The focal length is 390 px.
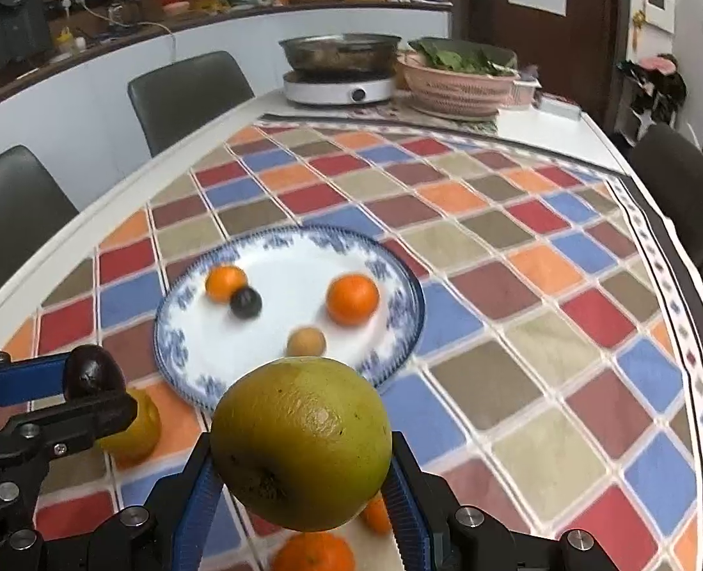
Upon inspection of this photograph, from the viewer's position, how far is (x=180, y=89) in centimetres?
82.6

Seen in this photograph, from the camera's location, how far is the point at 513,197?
1.535 ft

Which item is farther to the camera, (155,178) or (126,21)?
(126,21)

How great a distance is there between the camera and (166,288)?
0.343m

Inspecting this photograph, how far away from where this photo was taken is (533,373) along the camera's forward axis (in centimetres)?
26.7

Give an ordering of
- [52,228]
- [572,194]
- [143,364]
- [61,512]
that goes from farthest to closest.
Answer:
[52,228]
[572,194]
[143,364]
[61,512]

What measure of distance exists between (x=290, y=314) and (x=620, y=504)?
0.285 meters

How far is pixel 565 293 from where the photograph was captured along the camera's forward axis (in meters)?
0.333

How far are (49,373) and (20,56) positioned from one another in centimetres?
141.7

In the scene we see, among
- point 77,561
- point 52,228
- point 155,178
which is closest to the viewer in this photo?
point 77,561

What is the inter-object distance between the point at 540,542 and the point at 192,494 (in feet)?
0.277

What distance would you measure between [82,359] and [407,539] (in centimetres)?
13.5

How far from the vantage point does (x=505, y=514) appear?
0.190 m

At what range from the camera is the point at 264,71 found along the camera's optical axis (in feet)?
5.485

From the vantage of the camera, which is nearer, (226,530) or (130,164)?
(226,530)

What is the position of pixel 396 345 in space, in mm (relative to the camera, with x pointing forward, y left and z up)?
(272, -32, -41)

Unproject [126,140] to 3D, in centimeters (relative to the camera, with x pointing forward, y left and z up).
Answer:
(104.1, 68.5, 48.4)

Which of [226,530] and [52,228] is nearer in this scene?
[226,530]

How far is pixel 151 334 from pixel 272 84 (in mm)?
1809

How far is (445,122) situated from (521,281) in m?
0.463

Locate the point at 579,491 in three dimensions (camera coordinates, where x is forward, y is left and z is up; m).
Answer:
(0.196, -0.151, -0.123)

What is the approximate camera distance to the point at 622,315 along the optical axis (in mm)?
314

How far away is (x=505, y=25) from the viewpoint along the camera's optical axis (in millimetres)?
1723
